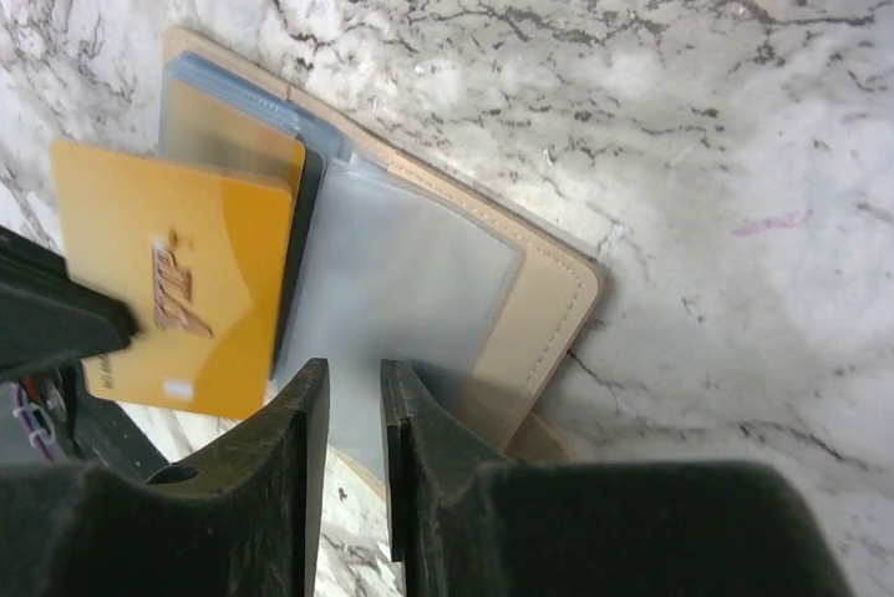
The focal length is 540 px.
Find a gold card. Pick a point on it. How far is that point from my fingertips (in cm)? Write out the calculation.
Where the fingertips would meet: pixel (356, 369), depth ≈ 14.9 cm
Gold card: pixel (173, 229), depth ≈ 12.8 cm
Forward = object depth − fingertip depth = 12.8 − 14.9 = -2.1 cm
Right of the fingertips ≈ -4.3 cm
Down from the fingertips ≈ -3.6 cm
Straight-line distance = √(forward² + right² + down²) = √((-2.1)² + (-4.3)² + (-3.6)²) = 6.0 cm
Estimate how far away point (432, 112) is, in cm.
12.7
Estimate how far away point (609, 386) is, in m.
0.117
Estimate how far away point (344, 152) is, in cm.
14.5
